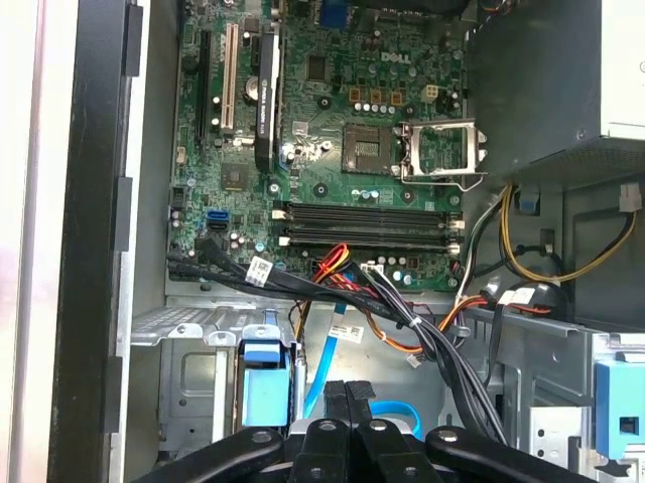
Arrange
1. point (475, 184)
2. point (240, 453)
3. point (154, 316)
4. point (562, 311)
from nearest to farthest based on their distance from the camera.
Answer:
point (240, 453)
point (154, 316)
point (562, 311)
point (475, 184)

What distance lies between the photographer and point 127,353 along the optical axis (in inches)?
6.64

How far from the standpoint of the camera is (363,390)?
0.503ft

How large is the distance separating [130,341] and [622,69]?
291mm

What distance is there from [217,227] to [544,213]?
0.974 feet

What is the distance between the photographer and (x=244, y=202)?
326 millimetres

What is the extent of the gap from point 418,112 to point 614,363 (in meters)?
0.24

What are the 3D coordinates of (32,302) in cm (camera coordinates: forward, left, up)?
(31.9, 23.2, -4.6)

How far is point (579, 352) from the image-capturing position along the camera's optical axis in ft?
0.70

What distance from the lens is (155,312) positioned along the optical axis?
27.1 cm

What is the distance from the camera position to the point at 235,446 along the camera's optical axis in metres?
0.10

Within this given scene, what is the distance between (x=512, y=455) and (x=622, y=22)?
0.24 m

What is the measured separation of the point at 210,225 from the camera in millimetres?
316

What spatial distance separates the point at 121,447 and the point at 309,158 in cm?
24.3

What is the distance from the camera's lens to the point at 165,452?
32.4 centimetres

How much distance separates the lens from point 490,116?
32.2cm

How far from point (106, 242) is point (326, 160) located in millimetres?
209

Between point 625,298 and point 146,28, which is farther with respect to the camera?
point 625,298

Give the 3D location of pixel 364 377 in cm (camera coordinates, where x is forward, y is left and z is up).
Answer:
(35.2, -3.9, -11.6)

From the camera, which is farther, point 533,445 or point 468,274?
point 468,274

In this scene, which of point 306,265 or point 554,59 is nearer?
point 554,59

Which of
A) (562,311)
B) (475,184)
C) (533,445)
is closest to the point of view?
(533,445)

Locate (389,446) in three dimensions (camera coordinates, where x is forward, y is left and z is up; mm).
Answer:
(103, -18, -52)
